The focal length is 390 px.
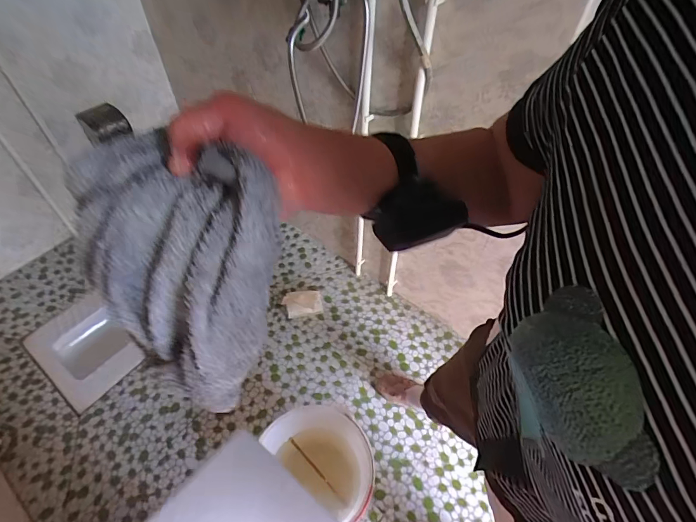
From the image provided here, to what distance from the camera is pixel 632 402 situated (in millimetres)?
171

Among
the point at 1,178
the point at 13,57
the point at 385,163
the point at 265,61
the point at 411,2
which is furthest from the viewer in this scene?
the point at 1,178

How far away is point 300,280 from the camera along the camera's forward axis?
157.9cm

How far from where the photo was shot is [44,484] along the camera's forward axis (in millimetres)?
1078

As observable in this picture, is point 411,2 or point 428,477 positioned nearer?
point 411,2

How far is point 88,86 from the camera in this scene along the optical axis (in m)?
1.30

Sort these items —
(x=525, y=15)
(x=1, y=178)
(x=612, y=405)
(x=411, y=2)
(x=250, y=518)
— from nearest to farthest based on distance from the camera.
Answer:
(x=612, y=405) → (x=250, y=518) → (x=525, y=15) → (x=411, y=2) → (x=1, y=178)

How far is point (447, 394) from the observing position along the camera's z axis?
0.75 m

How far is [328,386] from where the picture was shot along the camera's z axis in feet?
4.23

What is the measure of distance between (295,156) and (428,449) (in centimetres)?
114.0

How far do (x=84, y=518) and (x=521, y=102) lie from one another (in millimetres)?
1386

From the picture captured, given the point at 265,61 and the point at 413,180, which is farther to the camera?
the point at 265,61

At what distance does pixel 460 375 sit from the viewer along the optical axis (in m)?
0.69

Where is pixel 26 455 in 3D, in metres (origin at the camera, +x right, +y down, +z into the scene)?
(-0.913, 0.554, 1.120)

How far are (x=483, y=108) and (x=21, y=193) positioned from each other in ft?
5.03

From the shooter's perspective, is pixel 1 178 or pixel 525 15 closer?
pixel 525 15

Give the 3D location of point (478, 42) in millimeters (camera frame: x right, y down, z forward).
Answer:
(265, -445, 801)

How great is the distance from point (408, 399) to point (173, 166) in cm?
113.1

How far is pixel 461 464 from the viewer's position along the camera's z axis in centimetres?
114.2

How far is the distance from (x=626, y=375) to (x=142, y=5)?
5.811 ft

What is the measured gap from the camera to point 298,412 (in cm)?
105.5

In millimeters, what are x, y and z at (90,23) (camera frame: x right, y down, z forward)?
(-756, -698, 1155)

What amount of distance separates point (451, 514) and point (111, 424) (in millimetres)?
1024
